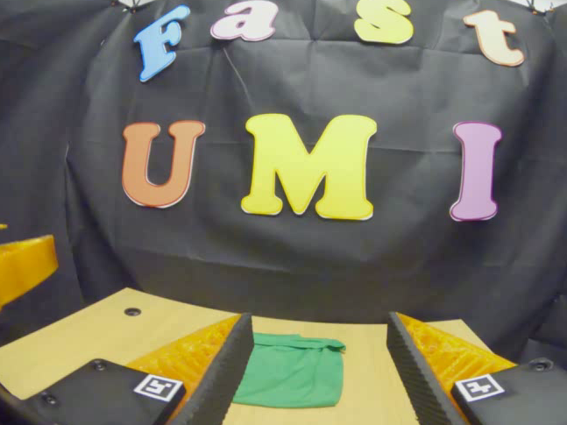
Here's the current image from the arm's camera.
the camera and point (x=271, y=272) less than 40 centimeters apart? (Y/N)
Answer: N
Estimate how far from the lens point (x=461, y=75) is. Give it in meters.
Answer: 0.642 meters, roughly.
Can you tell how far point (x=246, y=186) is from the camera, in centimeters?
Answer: Approximately 75.6 centimeters.
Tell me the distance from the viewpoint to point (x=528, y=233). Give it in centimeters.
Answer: Depth: 60.5 centimeters.
